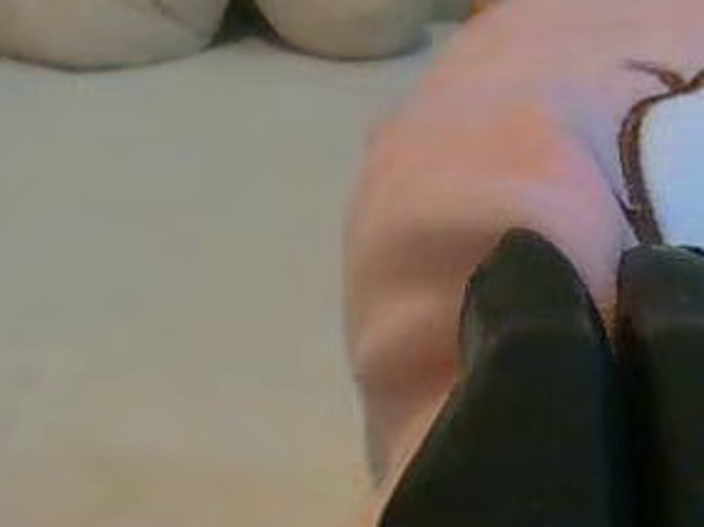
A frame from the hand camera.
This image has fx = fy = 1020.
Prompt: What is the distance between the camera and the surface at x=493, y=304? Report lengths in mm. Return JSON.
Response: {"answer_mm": 84}

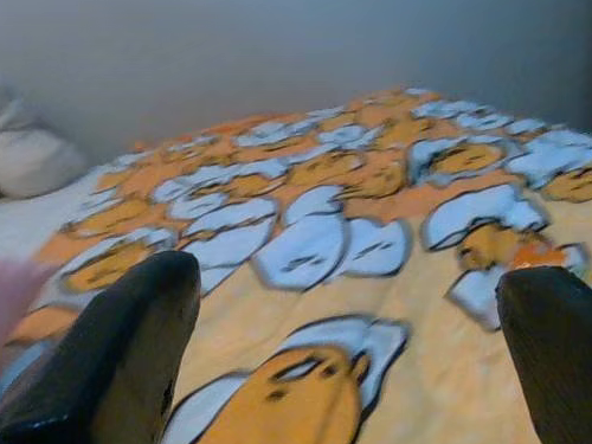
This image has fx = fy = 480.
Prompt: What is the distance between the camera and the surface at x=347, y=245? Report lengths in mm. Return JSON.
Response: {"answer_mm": 514}

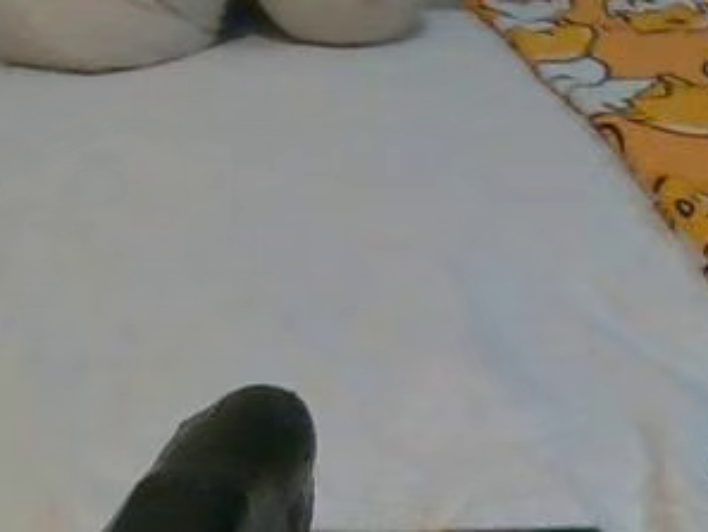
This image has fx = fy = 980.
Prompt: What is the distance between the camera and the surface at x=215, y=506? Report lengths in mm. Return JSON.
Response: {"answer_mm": 76}

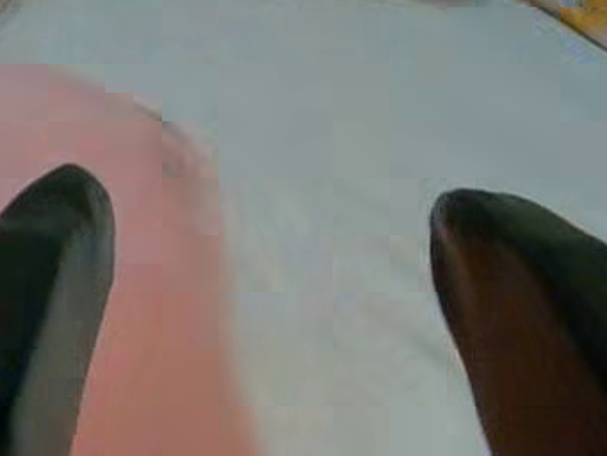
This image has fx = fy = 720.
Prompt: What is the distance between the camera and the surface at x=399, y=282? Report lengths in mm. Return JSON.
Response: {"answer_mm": 450}

